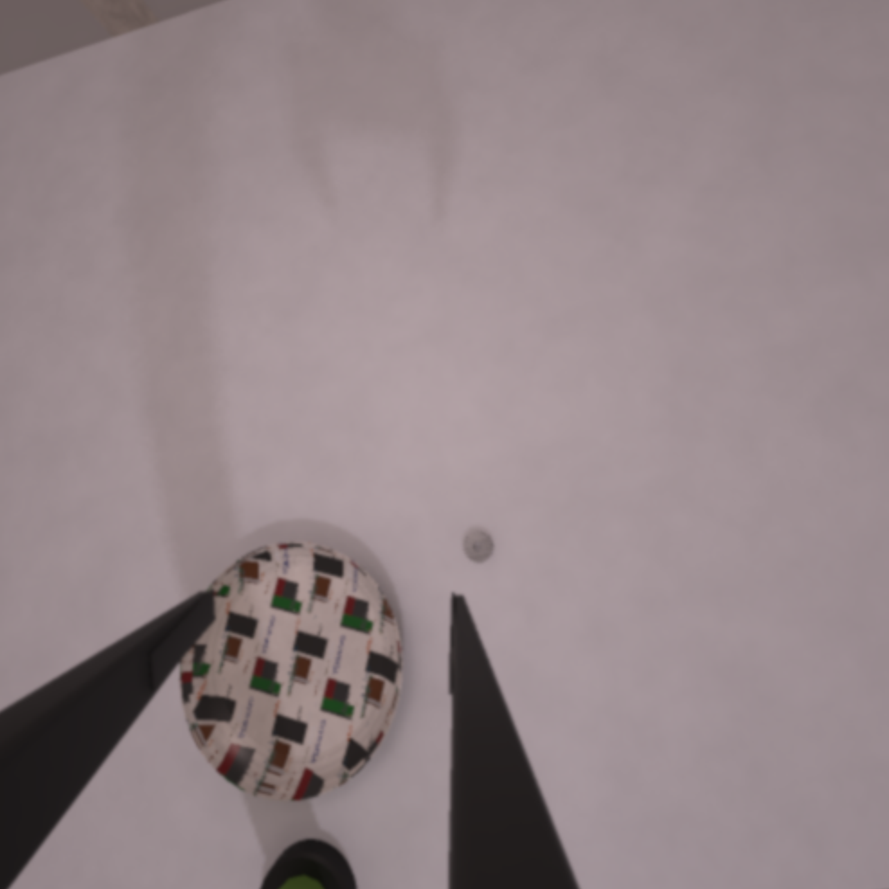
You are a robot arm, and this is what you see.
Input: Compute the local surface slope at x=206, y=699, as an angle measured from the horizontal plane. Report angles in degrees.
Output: 35
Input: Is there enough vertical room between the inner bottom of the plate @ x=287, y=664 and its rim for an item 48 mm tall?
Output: no
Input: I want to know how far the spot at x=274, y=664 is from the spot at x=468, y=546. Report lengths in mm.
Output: 237
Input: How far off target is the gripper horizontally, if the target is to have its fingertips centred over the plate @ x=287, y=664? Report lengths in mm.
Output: 204
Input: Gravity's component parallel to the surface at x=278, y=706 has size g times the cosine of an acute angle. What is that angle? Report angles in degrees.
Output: 90
